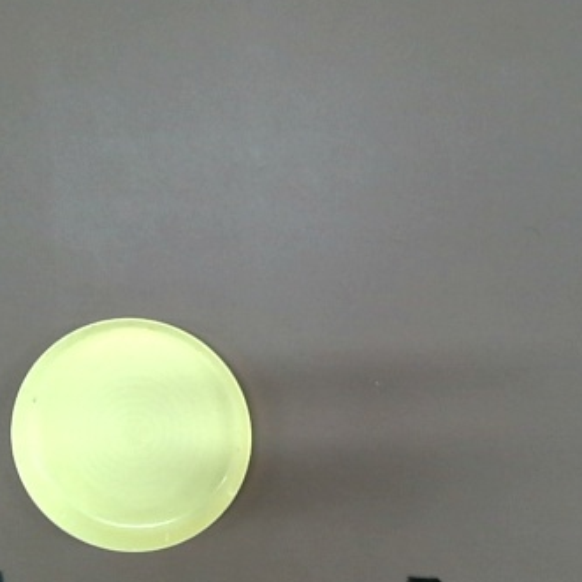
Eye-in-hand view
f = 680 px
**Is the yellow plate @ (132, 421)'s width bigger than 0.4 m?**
No

